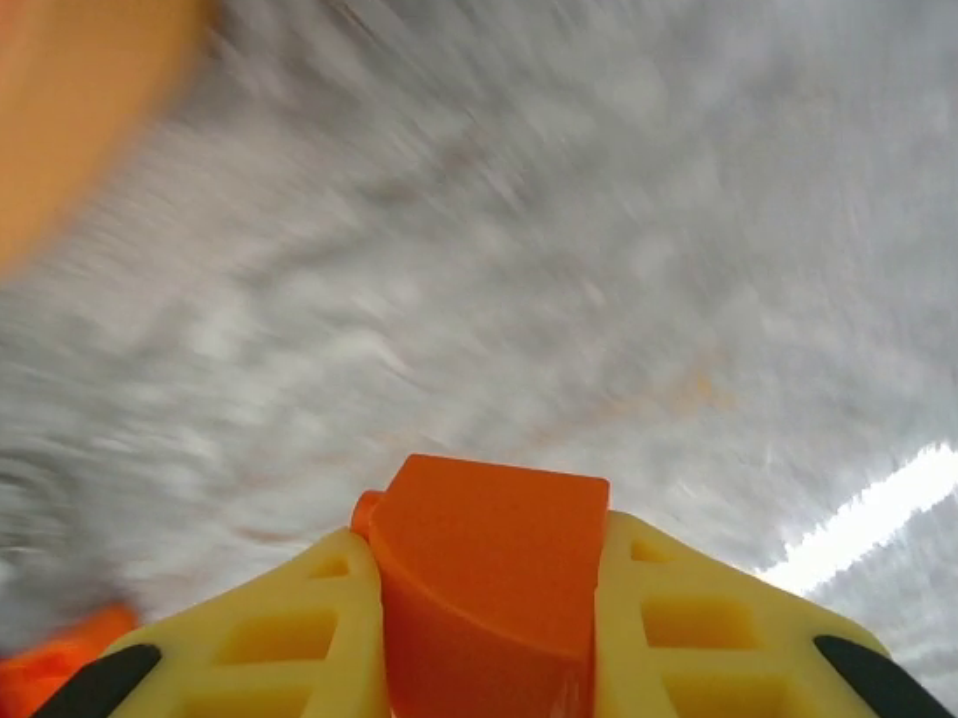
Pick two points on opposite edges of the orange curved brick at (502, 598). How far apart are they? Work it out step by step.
Actual size ≈ 2.3 cm
Endpoints: (383, 589), (594, 605)
Size in pixels = √((594 - 383)² + (605 - 589)²) = 212 px
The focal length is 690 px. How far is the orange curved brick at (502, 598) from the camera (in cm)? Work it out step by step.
Depth = focal length × actual size / size in pixels = 690 × 2.3 / 212 = 7.5 cm
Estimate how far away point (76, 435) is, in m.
0.21
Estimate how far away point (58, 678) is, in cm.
19.4
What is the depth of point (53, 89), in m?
0.14
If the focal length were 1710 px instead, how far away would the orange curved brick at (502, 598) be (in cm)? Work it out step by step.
Depth = focal length × actual size / size in pixels = 1710 × 2.3 / 212 = 18.6 cm
